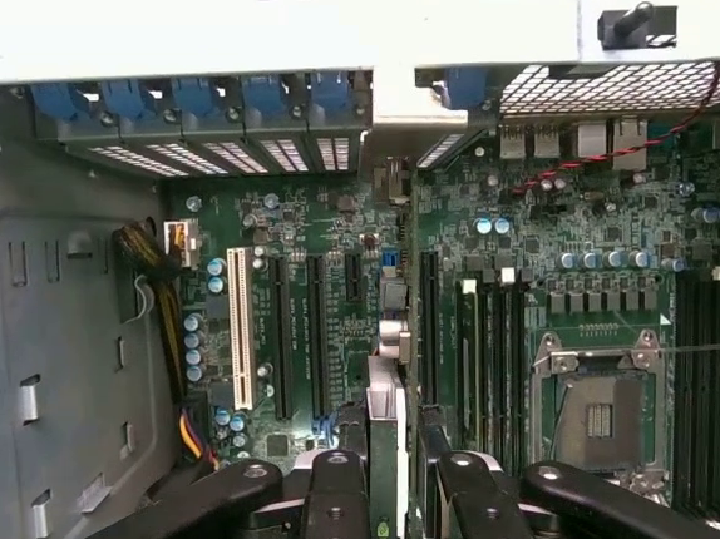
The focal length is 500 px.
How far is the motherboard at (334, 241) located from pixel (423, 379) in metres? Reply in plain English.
In the real scene, the motherboard at (334, 241) and pixel (423, 379) are separated by 0.091 metres, point to point.
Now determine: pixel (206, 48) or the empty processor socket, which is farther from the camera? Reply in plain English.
Depth comparison of pixel (206, 48) and the empty processor socket: the farther is the empty processor socket.
